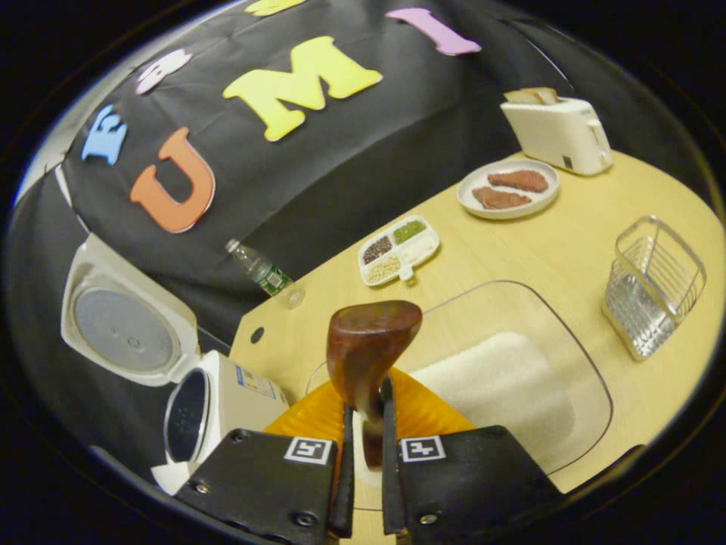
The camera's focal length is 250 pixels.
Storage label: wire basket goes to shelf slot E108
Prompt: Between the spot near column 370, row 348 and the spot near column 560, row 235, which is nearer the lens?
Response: spot near column 370, row 348

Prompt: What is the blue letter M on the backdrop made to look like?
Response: The letter M on the backdrop is yellow, not blue.

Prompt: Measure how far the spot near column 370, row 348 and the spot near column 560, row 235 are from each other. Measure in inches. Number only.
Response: 13.6

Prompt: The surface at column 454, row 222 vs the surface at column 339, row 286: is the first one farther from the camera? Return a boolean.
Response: False

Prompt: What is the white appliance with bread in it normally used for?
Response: It is a toaster, used for toasting slices of bread.

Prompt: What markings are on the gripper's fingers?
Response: Each side of the gripper has a square black-and-white coded marker.

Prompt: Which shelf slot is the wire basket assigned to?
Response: The wire basket is assigned to shelf slot E108.

